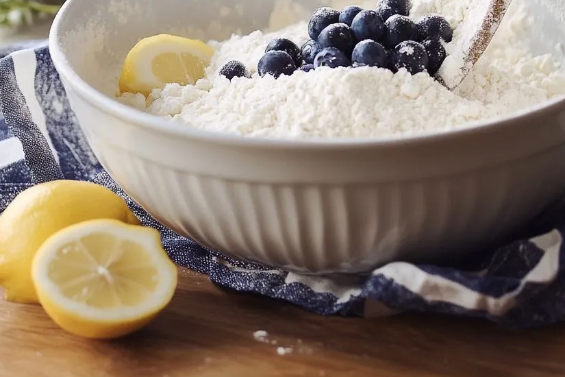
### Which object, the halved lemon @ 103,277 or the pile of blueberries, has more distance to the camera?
the pile of blueberries

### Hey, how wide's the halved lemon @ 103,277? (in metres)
about 0.062 m

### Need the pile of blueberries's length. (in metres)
about 0.114 m

